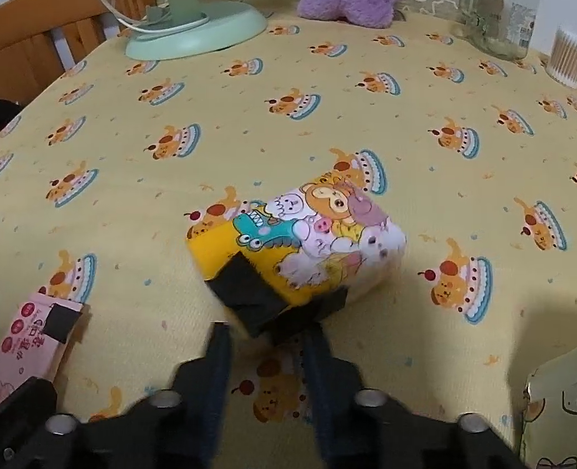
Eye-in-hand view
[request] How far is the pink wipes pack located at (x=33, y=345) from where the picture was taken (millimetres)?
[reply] The camera is separated from the pink wipes pack located at (x=33, y=345) by 114 mm.
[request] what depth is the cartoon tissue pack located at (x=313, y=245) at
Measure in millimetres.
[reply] The camera sees the cartoon tissue pack located at (x=313, y=245) at a depth of 116 mm.
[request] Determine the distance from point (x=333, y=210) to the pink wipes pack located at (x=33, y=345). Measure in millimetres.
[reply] The Euclidean distance from point (x=333, y=210) to the pink wipes pack located at (x=33, y=345) measures 140 mm.
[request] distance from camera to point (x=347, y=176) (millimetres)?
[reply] The camera sees point (x=347, y=176) at a depth of 183 mm.
